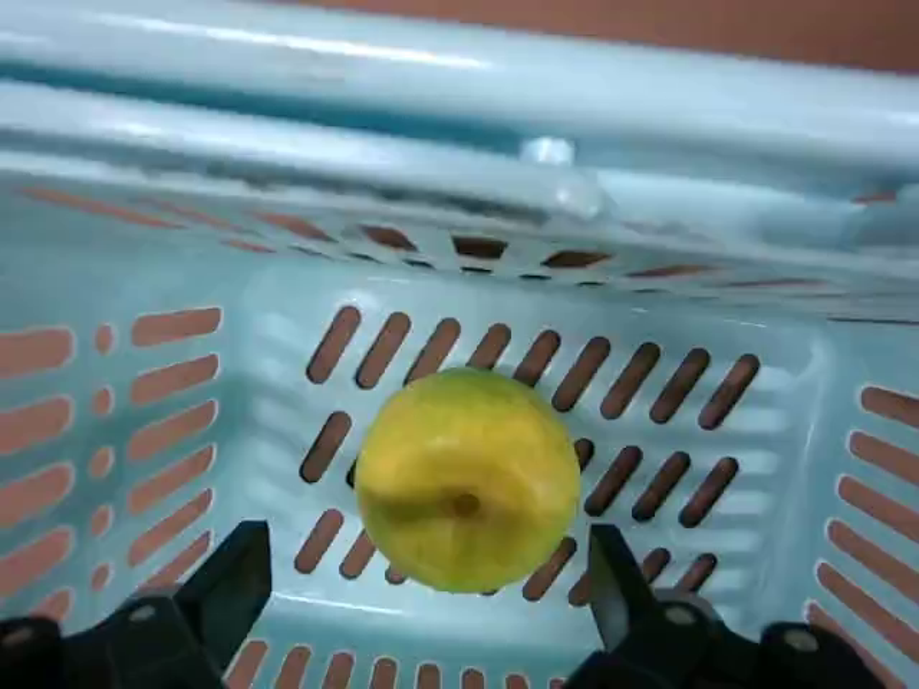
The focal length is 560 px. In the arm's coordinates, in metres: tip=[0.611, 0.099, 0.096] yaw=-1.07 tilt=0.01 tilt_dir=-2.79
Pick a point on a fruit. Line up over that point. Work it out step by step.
Fruit: at (467, 481)
Where the gripper would land: (438, 497)
Gap right in the image ≈ 0.009 m
Gap up in the image ≈ 0.006 m
Image right, in the arm's axes = (cos(yaw), sin(yaw)) = (cos(-1.07), sin(-1.07)) = (0.480, -0.877)
Image up, in the arm's axes = (-sin(yaw), cos(yaw)) = (0.877, 0.480)
Move = gap right × image right + gap up × image up = 0.009 × (0.480, -0.877) + 0.006 × (0.877, 0.480) = (0.010, -0.005) m
Goal = tip + move = (0.611, 0.099) + (0.010, -0.005) = (0.621, 0.094) m
Distance to move = √(0.010² + (-0.005)²) = 0.011 m
Lined up before moving (within 0.02 m)? 0.011 < 0.02, so yes
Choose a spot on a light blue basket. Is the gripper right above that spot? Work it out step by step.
Light blue basket: at (250, 190)
Where the gripper would land: (438, 497)
Gap right in the image ≈ -0.020 m
Gap up in the image ≈ 0.084 m
Image right, in the arm's axes = (cos(yaw), sin(yaw)) = (cos(-1.07), sin(-1.07)) = (0.480, -0.877)
Image up, in the arm's axes = (-sin(yaw), cos(yaw)) = (0.877, 0.480)
Move = gap right × image right + gap up × image up = -0.020 × (0.480, -0.877) + 0.084 × (0.877, 0.480) = (0.064, 0.058) m
Goal = tip + move = (0.611, 0.099) + (0.064, 0.058) = (0.675, 0.157) m
Distance to move = √(0.064² + 0.058²) = 0.086 m
Lined up (within 0.02 m)? 0.086 ≥ 0.02, so no
